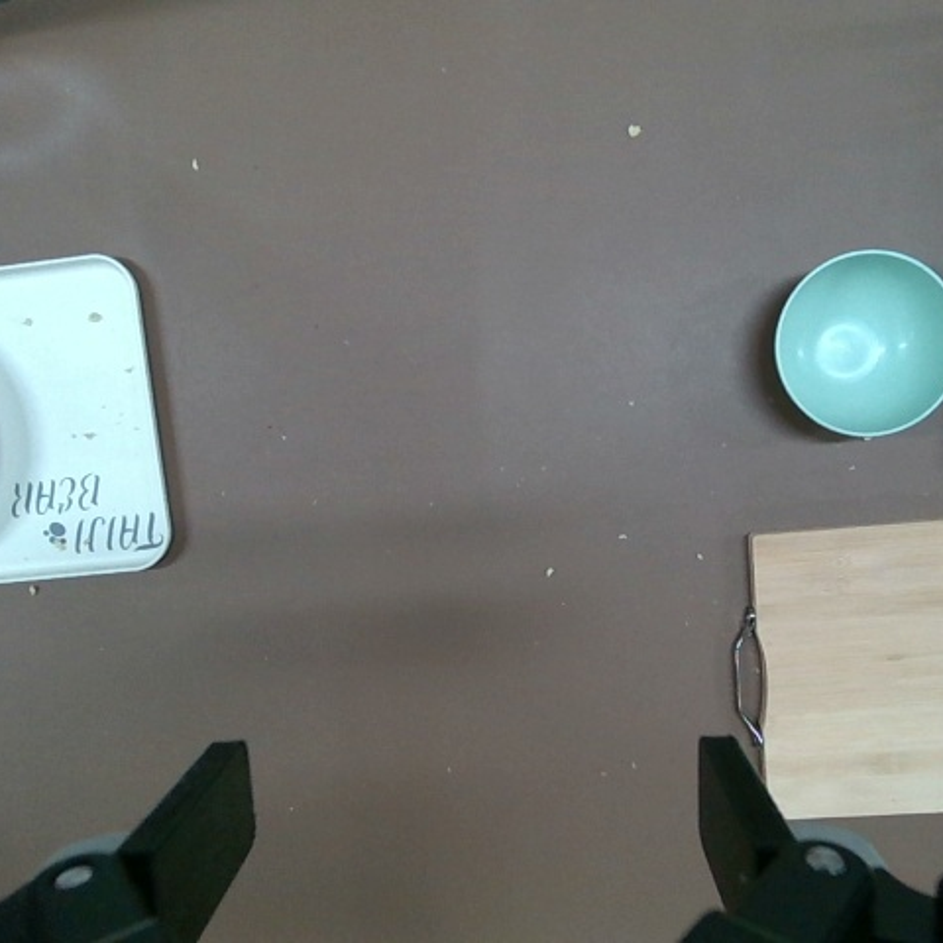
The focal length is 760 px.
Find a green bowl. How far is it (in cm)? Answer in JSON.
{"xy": [869, 332], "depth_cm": 58.3}
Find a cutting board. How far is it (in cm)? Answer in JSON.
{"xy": [922, 672], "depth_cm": 60.1}
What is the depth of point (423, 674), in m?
0.643
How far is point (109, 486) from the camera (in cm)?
64.6
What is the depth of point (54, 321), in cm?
64.0
